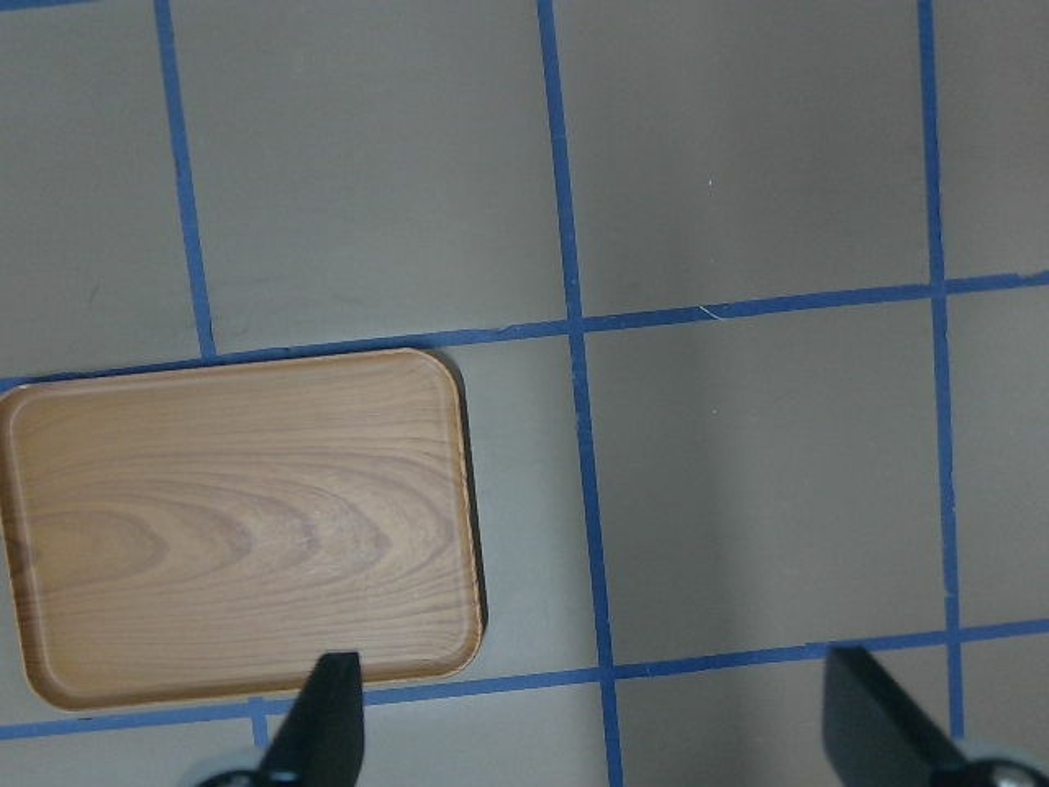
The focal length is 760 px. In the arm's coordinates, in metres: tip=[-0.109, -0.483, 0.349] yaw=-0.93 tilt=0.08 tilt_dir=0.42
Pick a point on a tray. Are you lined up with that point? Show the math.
Tray: at (228, 525)
Where the gripper would land: (543, 462)
Offset right in the image ≈ -0.214 m
Offset up in the image ≈ -0.038 m
Image right, in the arm's axes = (cos(yaw), sin(yaw)) = (cos(-0.93), sin(-0.93)) = (0.598, -0.802)
Image up, in the arm's axes = (-sin(yaw), cos(yaw)) = (0.802, 0.598)
Move = offset right × image right + offset up × image up = -0.214 × (0.598, -0.802) + (-0.038) × (0.802, 0.598) = (-0.158, 0.149) m
Target = tip + move = (-0.109, -0.483) + (-0.158, 0.149) = (-0.267, -0.334) m
Length of the move = √((-0.158)² + 0.149²) = 0.217 m
Lined up (within 0.02 m)? 0.217 ≥ 0.02, so no
